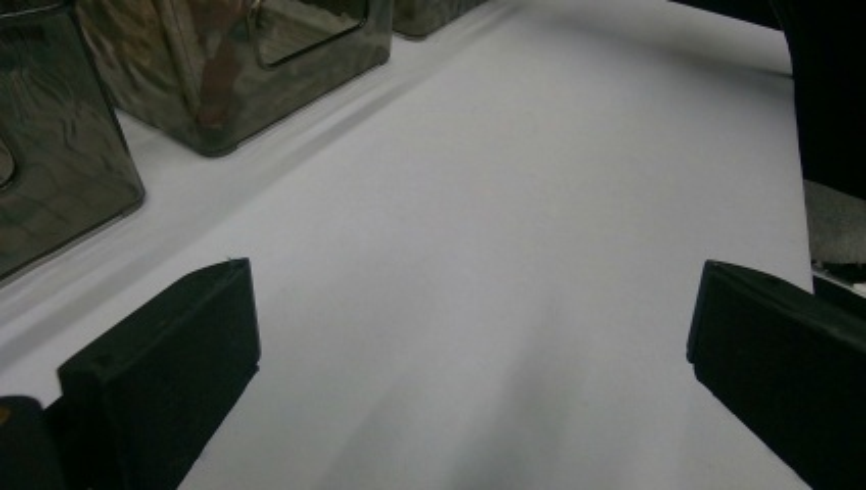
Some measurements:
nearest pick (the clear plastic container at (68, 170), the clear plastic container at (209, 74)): The clear plastic container at (68, 170).
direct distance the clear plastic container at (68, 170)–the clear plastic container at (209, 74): 6.5 centimetres.
